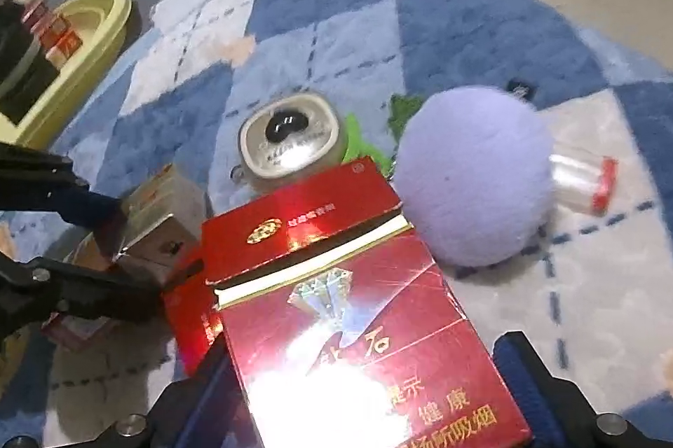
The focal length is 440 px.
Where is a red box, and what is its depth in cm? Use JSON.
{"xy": [374, 390], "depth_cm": 9.2}
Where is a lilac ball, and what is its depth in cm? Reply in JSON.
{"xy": [471, 179], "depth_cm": 13.7}
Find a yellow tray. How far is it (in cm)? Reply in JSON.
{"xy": [97, 15], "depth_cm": 37.1}
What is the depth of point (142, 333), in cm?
18.6
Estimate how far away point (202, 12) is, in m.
0.319
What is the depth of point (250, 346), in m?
0.101
